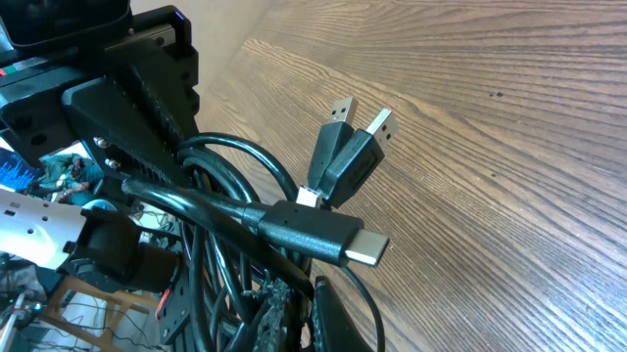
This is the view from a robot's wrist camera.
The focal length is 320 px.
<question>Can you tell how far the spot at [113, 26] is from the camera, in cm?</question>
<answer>roughly 14.1 centimetres</answer>
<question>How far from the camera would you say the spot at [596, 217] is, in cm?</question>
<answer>roughly 19.4 centimetres</answer>
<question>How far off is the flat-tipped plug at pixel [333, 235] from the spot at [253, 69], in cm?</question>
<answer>roughly 70.5 centimetres</answer>
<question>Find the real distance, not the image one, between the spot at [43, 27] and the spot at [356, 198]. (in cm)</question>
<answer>roughly 27.2 centimetres</answer>
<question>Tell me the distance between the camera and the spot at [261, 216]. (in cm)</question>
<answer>roughly 10.8 centimetres</answer>
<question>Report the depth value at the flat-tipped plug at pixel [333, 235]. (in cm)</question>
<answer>roughly 9.6 centimetres</answer>
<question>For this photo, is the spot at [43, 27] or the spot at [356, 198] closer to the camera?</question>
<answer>the spot at [43, 27]</answer>
